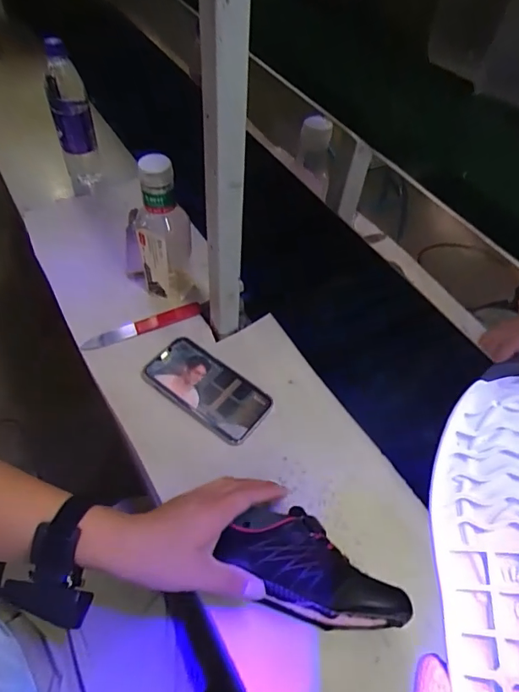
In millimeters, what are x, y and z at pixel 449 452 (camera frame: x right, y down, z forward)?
(105, 59, 263)

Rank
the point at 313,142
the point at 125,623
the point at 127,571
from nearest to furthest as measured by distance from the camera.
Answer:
the point at 127,571
the point at 125,623
the point at 313,142

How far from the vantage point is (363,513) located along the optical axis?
521 mm

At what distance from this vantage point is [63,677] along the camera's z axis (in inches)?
18.65

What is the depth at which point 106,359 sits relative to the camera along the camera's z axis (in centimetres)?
62.7

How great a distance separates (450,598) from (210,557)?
231mm

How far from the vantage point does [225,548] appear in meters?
0.44

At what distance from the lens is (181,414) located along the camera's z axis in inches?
23.10

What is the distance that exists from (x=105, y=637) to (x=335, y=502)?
0.31 m

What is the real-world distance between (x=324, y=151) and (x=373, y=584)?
1.778 ft

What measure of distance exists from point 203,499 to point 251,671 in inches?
6.35

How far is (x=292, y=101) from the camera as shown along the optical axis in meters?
0.51

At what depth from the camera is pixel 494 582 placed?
229 mm

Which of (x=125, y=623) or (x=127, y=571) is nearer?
(x=127, y=571)

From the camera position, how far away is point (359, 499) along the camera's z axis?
53.1cm

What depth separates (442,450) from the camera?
0.26m

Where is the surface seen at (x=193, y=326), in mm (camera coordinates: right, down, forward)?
(-93, -28, 670)

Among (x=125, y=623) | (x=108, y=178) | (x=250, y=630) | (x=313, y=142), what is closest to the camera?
(x=250, y=630)

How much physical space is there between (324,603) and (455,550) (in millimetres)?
207

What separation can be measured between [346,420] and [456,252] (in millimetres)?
344

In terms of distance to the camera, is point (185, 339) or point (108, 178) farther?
point (108, 178)

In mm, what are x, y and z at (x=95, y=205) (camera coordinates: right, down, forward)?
(-301, -259, 872)

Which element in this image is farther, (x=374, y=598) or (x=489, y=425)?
(x=374, y=598)
